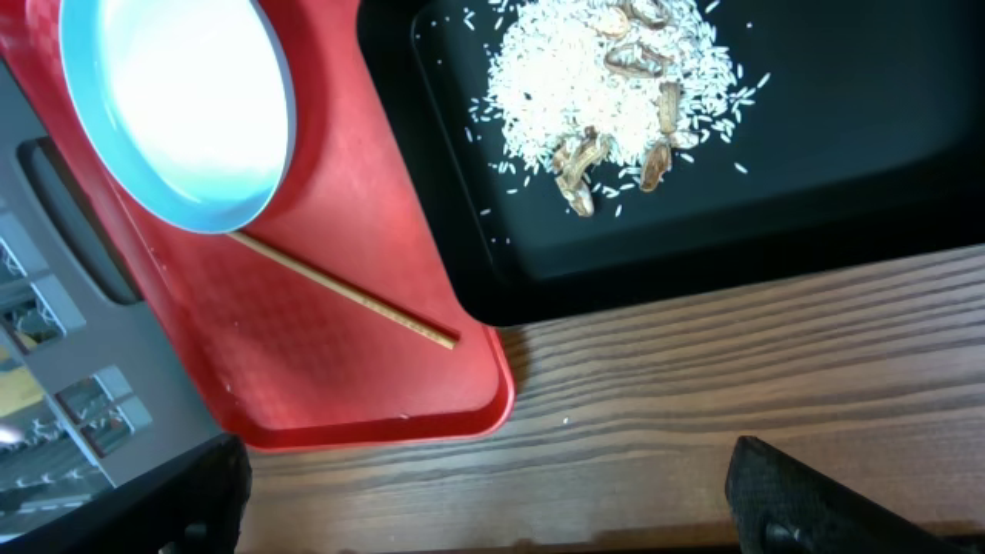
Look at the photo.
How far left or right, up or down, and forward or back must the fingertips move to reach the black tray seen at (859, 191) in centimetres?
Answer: 17.4 cm to the right, 1.1 cm up, 15.8 cm forward
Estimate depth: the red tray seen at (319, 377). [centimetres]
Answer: 40.2 cm
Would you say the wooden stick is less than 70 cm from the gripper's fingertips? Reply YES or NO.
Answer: YES
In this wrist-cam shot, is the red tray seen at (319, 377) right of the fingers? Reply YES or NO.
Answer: NO
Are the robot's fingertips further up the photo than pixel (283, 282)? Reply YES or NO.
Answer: NO
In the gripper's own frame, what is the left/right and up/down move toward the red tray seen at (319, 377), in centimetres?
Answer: 13.8 cm to the left, 17.0 cm down
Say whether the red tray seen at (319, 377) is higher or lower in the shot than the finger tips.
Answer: higher
